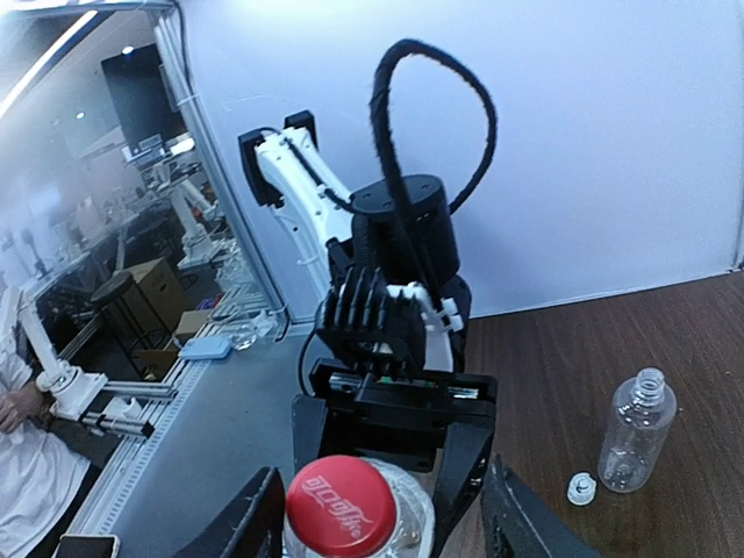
Input: Slicing the image top to bottom at a point between the white cap located at column 582, row 487 and the red cap located at column 342, row 514, would the white cap located at column 582, row 487 be in the left or right half?
Output: right
Input: If the rule is 'grab the red cap located at column 342, row 514 unless it is farther from the camera than the bottle located at column 644, row 403', should the red cap located at column 342, row 514 be grabbed?
Output: yes
Input: Relative to the white cap located at column 582, row 487, does the gripper go toward or away from it when sliding slightly right in the camera's view?
Output: toward
Input: Which would a vertical shutter slit moving right-to-left across the frame expose last, the red cap located at column 342, row 514 or the bottle located at column 644, row 403?
Output: the red cap
Input: Imagine walking toward the camera from a point far beyond both objects along its line of sight. Which would you reach second, the red cap located at column 342, row 514 or the bottle located at column 644, row 403?
Output: the red cap
